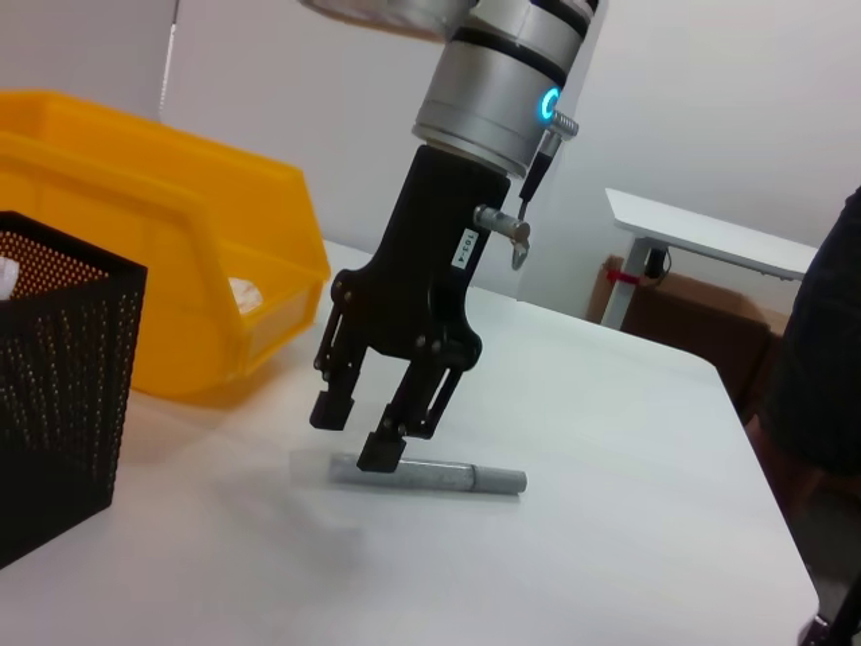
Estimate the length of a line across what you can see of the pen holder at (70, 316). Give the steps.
True span ≈ 11.4 cm
Edge pixels: (73, 238), (73, 525)
Apparent span = 525 - 238 = 287 px
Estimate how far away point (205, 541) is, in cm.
34.6
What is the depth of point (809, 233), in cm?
273.8
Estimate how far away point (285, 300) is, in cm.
47.0
